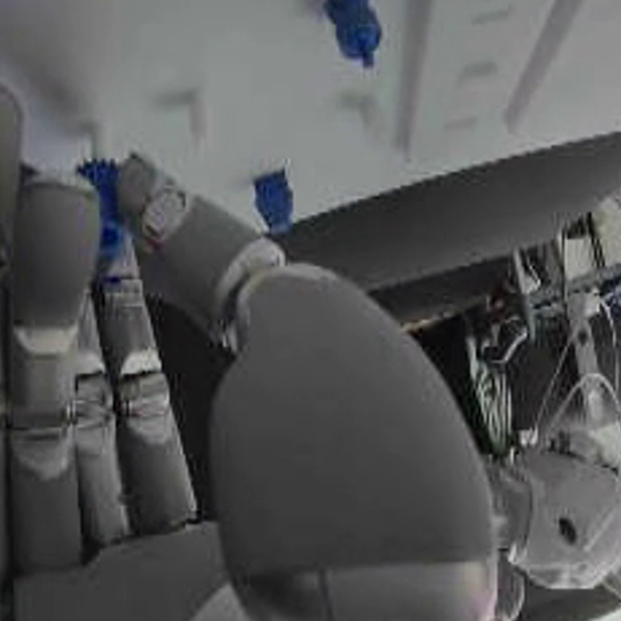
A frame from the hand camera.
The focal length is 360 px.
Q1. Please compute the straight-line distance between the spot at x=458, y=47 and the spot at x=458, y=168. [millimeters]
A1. 129 millimeters

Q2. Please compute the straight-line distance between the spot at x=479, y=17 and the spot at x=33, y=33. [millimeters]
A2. 144 millimeters

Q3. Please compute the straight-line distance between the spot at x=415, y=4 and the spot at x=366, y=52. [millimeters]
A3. 30 millimeters

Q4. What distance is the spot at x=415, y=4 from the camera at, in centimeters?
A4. 10.8 centimeters

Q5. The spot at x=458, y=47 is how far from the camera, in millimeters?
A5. 122 millimeters

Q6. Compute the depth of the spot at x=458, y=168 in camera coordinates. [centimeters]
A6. 24.3 centimeters

